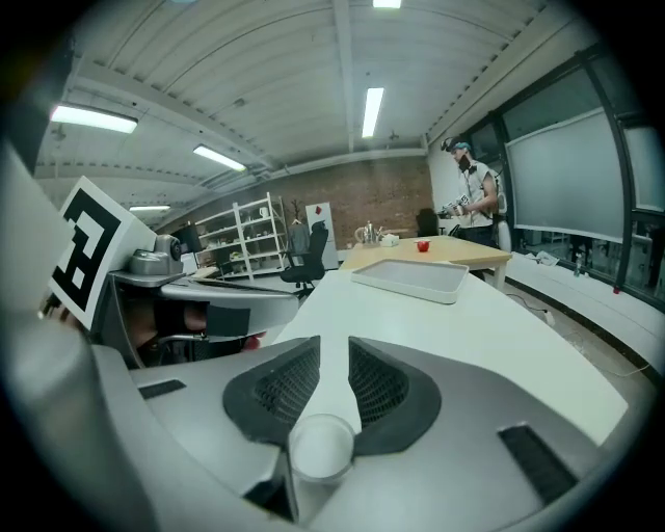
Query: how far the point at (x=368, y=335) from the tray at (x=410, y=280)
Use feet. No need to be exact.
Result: 1 foot or so.
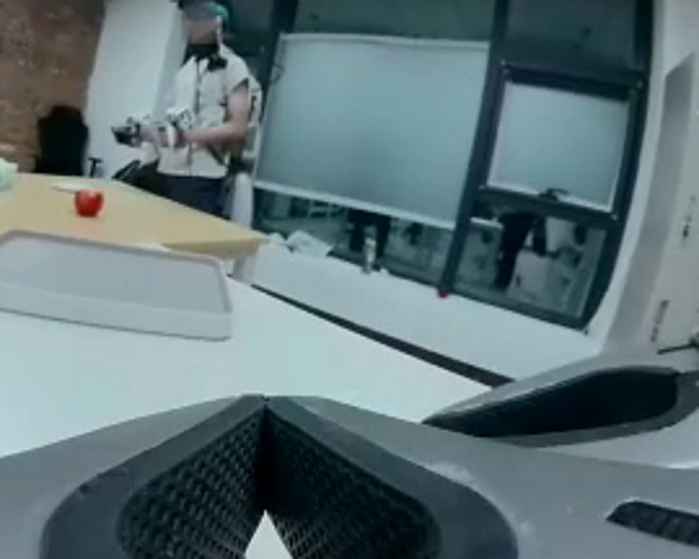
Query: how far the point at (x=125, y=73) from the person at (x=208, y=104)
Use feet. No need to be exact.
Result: 8 feet or so.
